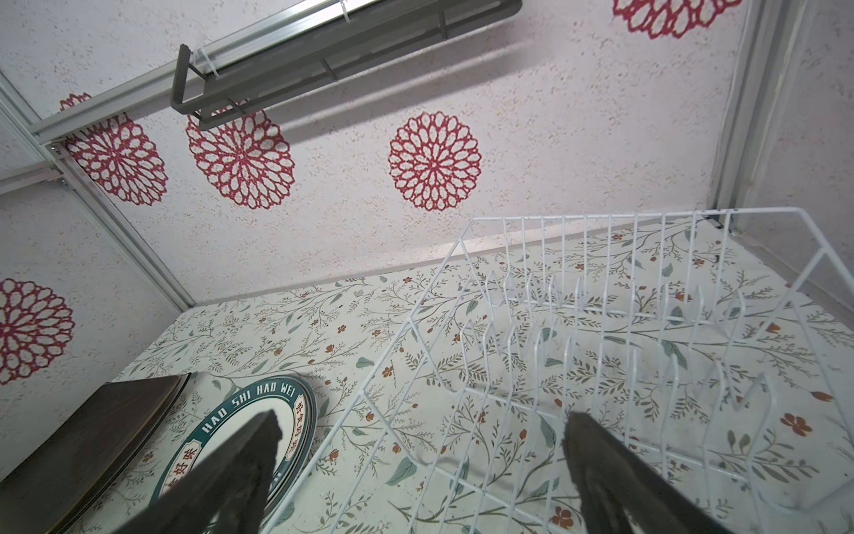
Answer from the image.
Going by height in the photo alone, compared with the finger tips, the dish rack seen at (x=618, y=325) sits higher.
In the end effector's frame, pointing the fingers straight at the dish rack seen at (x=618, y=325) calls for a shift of 243 millimeters to the right and 146 millimeters down.
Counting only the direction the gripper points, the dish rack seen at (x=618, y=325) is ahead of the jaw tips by 231 millimeters.
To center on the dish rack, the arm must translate right.
